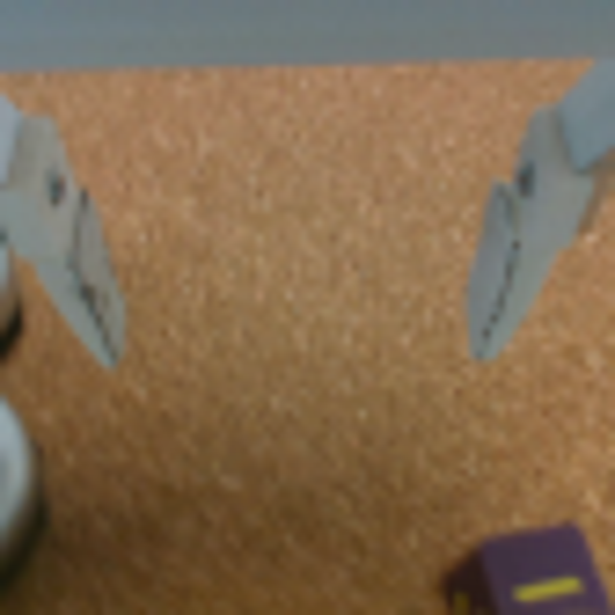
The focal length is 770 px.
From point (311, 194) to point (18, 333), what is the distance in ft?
0.45

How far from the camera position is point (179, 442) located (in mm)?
268

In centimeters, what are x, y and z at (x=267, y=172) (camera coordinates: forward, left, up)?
(34.8, 2.2, 6.2)

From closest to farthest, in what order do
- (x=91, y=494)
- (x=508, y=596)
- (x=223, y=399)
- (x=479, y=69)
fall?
(x=508, y=596), (x=91, y=494), (x=223, y=399), (x=479, y=69)

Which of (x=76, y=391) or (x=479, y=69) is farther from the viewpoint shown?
(x=479, y=69)

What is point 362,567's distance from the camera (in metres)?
0.25

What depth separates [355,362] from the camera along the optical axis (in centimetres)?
29.8

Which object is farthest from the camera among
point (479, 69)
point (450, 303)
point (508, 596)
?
point (479, 69)

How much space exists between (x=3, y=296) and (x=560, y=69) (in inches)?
12.31

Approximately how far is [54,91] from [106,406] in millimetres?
169

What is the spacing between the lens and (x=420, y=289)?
324 millimetres

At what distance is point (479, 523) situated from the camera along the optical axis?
0.883 ft

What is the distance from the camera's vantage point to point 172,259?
312 mm

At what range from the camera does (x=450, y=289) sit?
12.84 inches

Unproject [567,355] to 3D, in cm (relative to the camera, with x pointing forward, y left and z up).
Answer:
(31.6, -10.3, -1.9)

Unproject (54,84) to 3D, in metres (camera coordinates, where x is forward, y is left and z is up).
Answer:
(0.363, 0.121, 0.105)

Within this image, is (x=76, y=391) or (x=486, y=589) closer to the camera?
(x=486, y=589)

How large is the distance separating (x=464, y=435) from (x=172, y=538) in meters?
0.11

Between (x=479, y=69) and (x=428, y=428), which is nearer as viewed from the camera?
(x=428, y=428)

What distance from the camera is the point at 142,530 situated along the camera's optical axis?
0.25 meters

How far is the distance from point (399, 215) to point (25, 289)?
16.0 cm

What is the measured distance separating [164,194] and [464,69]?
0.18 m

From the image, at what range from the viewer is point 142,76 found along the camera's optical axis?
1.233 feet
